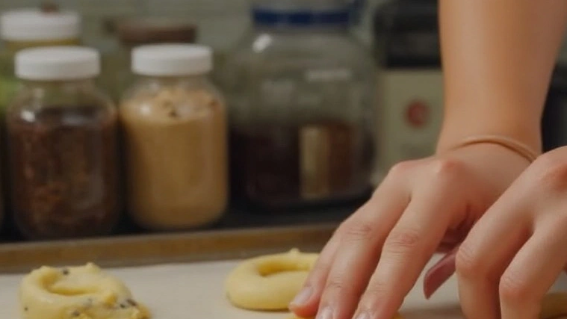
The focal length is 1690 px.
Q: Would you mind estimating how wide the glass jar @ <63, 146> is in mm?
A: Approx. 73 mm
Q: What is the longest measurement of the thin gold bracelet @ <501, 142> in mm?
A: Approx. 53 mm
